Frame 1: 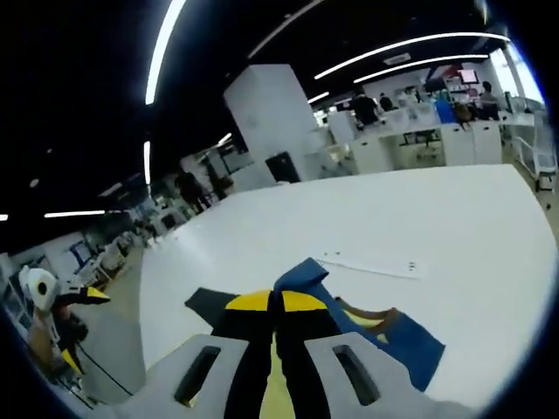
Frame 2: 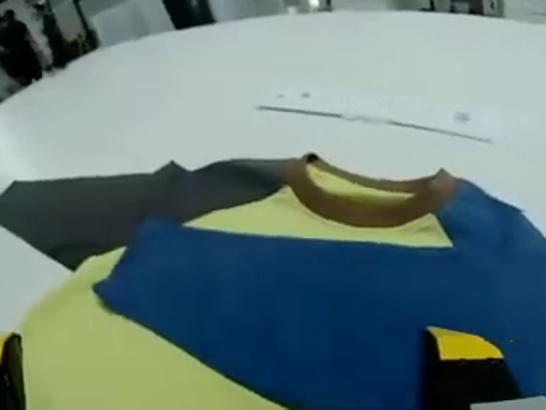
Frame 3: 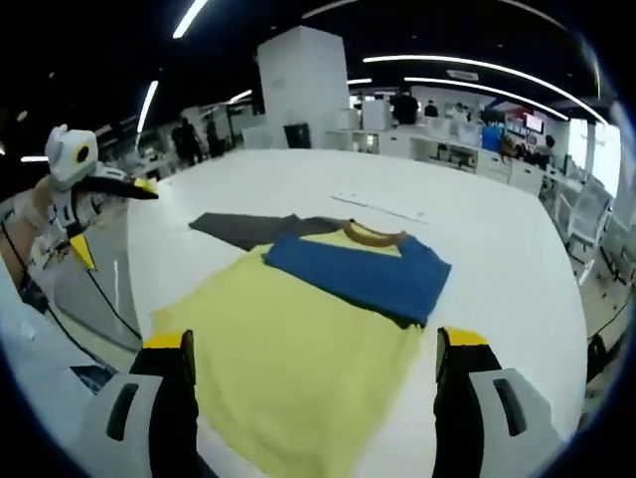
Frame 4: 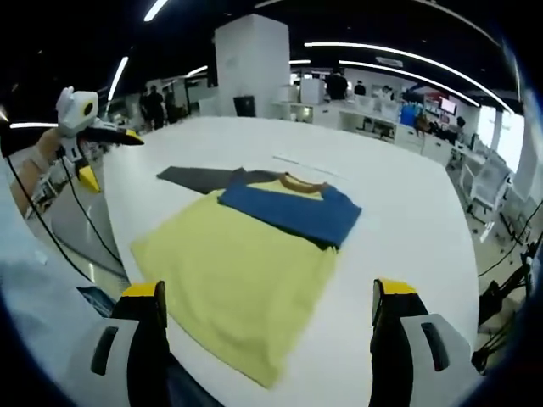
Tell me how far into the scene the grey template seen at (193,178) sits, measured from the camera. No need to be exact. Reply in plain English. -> Close to 0.5 m.
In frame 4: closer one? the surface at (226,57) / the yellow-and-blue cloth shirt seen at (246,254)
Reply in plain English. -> The yellow-and-blue cloth shirt seen at (246,254) sits closer.
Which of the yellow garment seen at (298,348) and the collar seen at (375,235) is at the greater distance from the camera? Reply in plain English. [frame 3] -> The collar.
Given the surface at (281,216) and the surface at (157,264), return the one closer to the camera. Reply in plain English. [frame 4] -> The surface at (157,264) is the nearer one.
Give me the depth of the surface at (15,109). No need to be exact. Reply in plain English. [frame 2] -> It's roughly 1.0 m from the lens.
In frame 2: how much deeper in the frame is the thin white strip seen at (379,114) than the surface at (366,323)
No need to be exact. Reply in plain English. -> My estimate is 0.2 m.
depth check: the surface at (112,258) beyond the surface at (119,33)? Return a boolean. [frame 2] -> False
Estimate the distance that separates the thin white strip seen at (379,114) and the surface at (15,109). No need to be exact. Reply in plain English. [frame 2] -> Roughly 1.3 m in a straight line.
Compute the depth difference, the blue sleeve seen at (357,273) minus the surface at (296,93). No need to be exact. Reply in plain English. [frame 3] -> My estimate is -2.2 m.
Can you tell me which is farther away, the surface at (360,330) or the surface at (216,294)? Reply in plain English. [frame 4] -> The surface at (216,294) is deeper.
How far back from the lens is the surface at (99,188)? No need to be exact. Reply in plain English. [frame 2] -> The surface at (99,188) sits about 0.4 m away.
